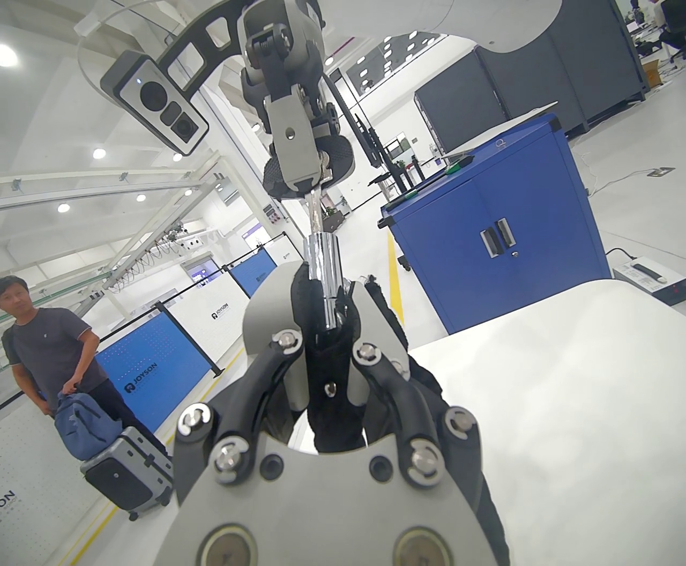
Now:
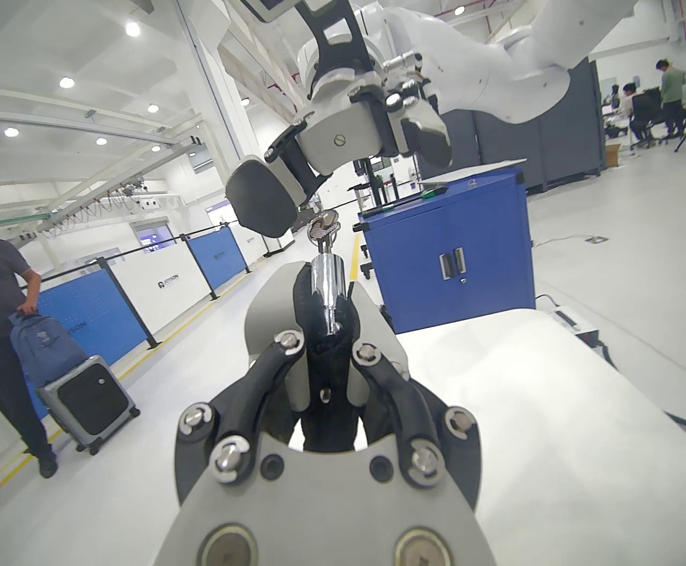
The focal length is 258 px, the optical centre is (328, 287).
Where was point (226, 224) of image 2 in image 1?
[262, 246]
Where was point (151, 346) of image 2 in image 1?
[216, 374]
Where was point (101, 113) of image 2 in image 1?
[133, 174]
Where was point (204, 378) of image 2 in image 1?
hidden
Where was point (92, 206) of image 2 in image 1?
[145, 257]
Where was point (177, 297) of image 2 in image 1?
[230, 324]
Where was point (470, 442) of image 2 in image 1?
on the gripper
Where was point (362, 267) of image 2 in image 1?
[399, 260]
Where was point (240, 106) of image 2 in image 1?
[252, 133]
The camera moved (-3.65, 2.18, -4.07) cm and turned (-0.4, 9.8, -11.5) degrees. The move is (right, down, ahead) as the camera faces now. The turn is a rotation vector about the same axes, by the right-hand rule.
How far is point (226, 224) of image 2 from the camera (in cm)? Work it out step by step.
Same point in image 1: (262, 246)
Lens distortion: small
Without the rotation = (262, 246) rotated by (0.4, -9.8, 11.5) degrees = (223, 224)
Disparity in x = 223 - 226 = -3 px, too small to triangulate
Depth by eye ≈ 525.8 cm
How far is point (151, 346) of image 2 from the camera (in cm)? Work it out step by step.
Same point in image 1: (216, 374)
Lens distortion: small
Without the rotation = (216, 374) rotated by (0.4, -9.8, 11.5) degrees = (142, 350)
Disparity in x = 142 - 151 = -9 px, too small to triangulate
Depth by eye ≈ 304.5 cm
